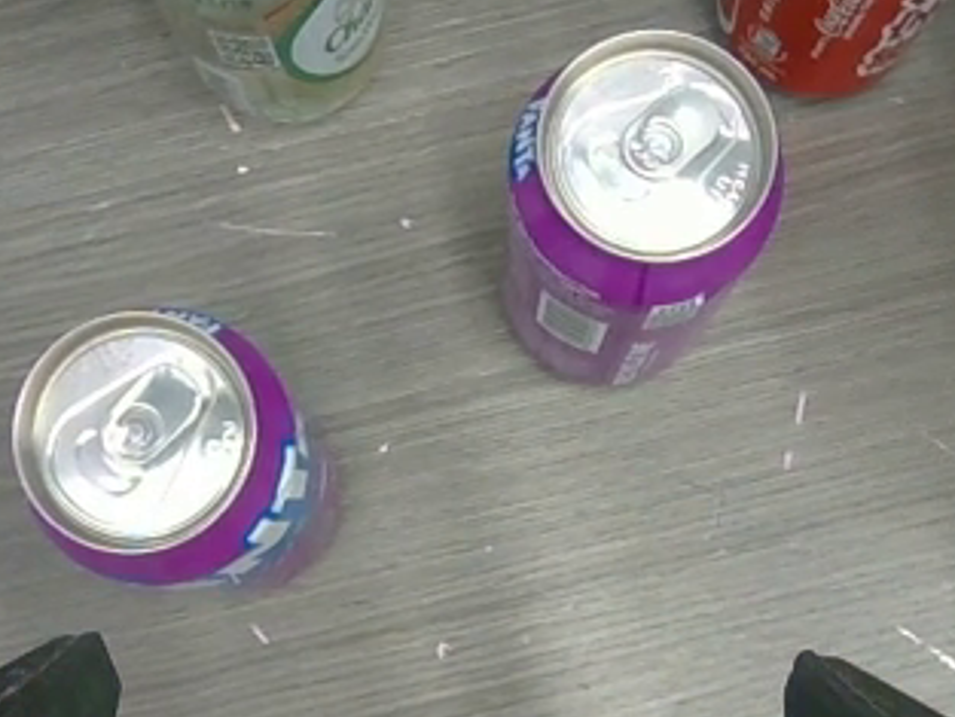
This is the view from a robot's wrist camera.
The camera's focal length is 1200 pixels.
Input: Please work out how wide the purple can at (x=651, y=175) is. (Unit: mm)
Output: about 61 millimetres
Input: I want to know how far the purple can at (x=651, y=175) is from the camera. (Unit: mm)
Output: about 269 millimetres
